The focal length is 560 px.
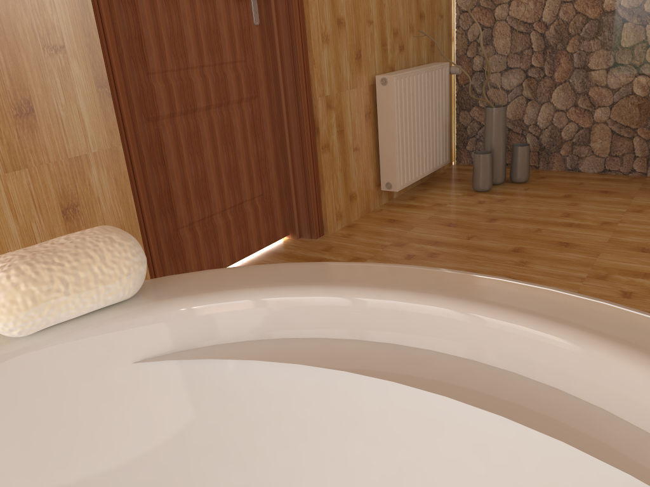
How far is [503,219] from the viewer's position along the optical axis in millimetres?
2756

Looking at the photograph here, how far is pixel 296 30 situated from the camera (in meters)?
2.37

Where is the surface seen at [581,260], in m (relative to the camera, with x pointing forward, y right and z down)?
(2.23, 1.02, 0.07)

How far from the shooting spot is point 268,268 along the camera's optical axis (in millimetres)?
638

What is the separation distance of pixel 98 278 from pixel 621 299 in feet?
6.06

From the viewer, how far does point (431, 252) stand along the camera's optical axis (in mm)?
2440

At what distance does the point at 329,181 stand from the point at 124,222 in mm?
1133

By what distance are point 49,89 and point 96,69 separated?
160mm

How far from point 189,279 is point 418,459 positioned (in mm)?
311

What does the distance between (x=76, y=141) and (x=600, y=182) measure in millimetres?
2757

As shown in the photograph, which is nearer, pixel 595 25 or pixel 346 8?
pixel 346 8

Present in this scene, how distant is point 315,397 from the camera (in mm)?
606

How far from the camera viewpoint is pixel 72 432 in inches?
22.1

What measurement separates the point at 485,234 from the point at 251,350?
2171mm

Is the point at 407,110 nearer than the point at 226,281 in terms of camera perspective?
No

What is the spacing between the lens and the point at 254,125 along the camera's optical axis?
2.44 m

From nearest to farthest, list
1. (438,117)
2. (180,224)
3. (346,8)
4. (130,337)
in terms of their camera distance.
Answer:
(130,337) → (180,224) → (346,8) → (438,117)

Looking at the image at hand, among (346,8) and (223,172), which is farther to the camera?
(346,8)

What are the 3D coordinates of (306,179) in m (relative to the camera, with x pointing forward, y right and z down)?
(2.61, -0.08, -0.30)

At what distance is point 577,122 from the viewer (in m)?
3.30

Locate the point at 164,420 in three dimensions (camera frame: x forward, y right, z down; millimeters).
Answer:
(601, -171, 189)

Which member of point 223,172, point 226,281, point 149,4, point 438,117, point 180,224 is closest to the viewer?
point 226,281

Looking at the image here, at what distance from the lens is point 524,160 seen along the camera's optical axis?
3240mm
